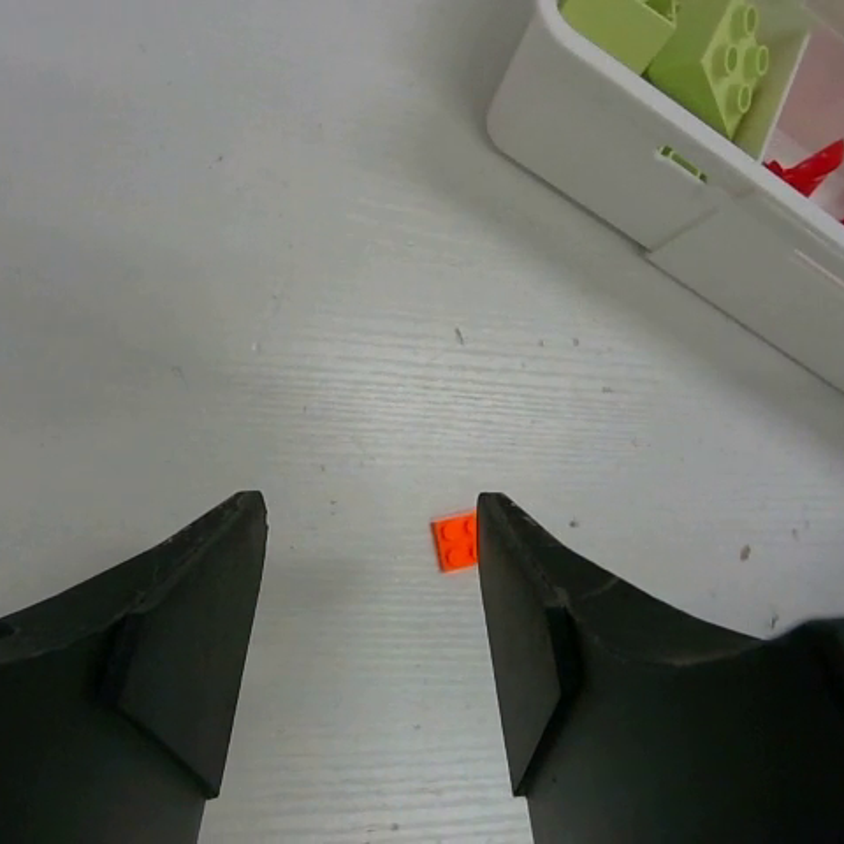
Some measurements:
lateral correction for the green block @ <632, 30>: right
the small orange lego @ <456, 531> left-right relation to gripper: right
